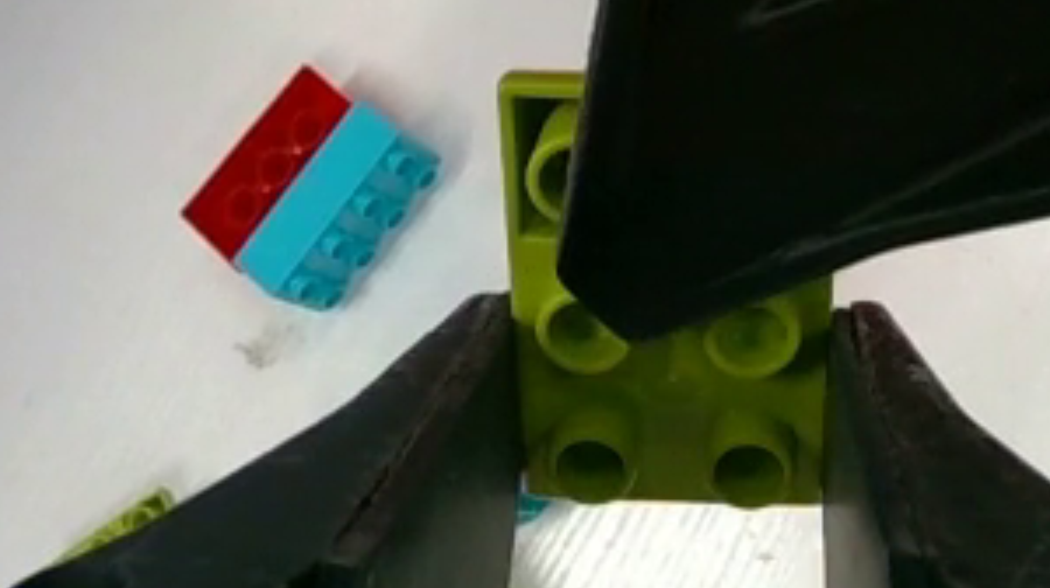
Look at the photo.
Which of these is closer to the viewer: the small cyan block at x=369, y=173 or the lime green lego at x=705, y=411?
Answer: The lime green lego, by the look of it.
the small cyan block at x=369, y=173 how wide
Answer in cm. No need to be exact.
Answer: I'd put it at 4 cm.
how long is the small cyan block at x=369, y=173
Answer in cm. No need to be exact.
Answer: Around 6 cm long.
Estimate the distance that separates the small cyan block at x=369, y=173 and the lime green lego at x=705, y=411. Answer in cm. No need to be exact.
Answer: Approximately 30 cm.
